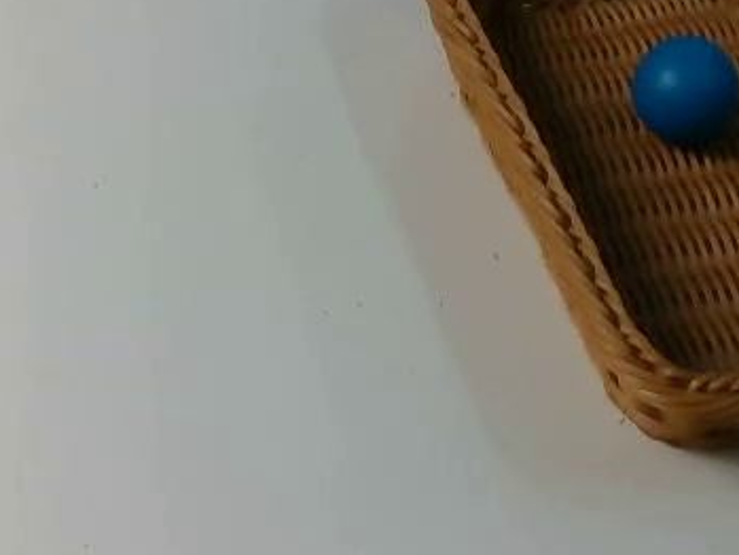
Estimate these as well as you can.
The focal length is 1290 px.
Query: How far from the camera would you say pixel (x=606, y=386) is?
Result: 48 centimetres.
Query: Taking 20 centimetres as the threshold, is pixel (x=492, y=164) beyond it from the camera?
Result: Yep.
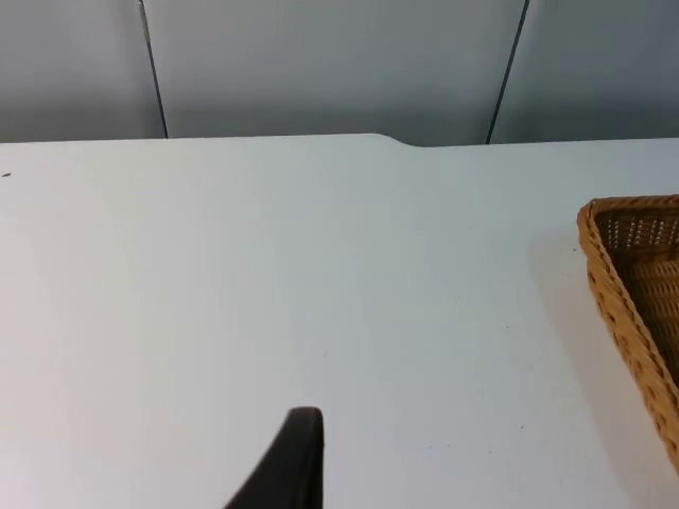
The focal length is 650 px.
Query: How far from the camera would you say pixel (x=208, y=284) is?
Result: 60 centimetres.
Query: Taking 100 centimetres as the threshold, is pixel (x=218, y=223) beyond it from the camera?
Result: Nope.
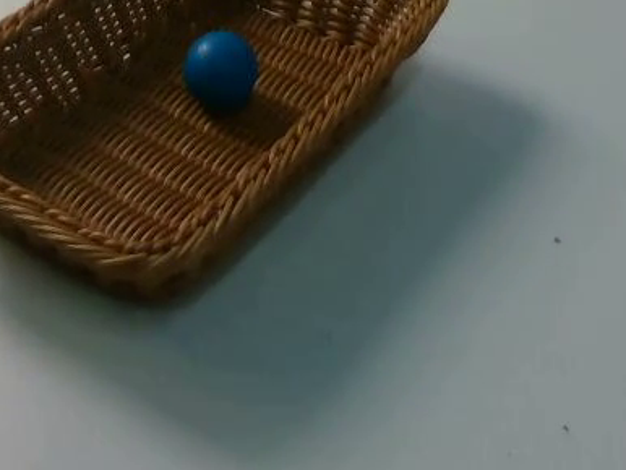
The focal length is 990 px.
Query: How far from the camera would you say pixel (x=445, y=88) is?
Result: 63 centimetres.
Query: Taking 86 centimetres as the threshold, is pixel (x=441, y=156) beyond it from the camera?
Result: Nope.
